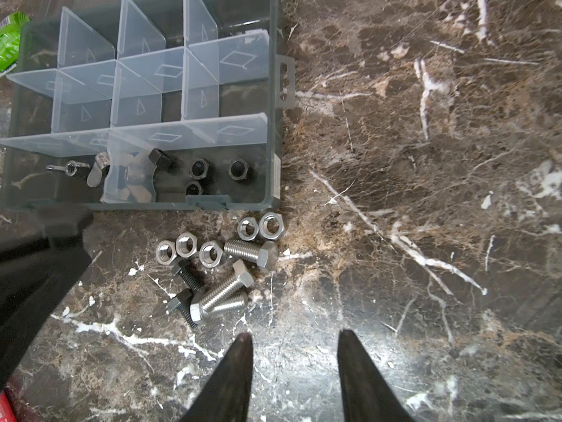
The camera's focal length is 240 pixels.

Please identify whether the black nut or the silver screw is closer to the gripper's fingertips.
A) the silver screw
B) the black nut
A
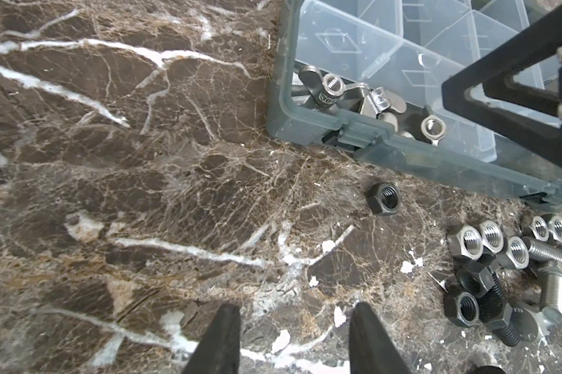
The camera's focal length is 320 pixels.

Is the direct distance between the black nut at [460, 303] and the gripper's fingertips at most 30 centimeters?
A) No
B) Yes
B
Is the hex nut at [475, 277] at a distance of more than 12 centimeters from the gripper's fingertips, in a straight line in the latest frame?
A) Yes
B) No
A
